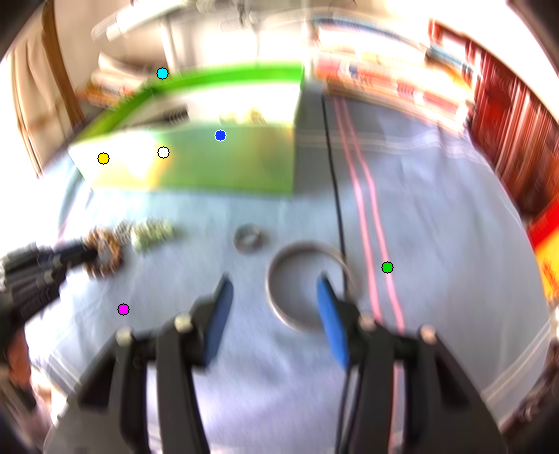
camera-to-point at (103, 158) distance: 6.6 in
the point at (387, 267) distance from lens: 5.7 in
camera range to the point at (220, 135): 5.5 in
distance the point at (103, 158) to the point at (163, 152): 3.6 in
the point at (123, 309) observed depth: 5.1 in
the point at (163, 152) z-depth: 6.2 in
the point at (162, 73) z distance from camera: 15.9 in
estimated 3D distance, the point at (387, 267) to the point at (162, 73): 25.1 in
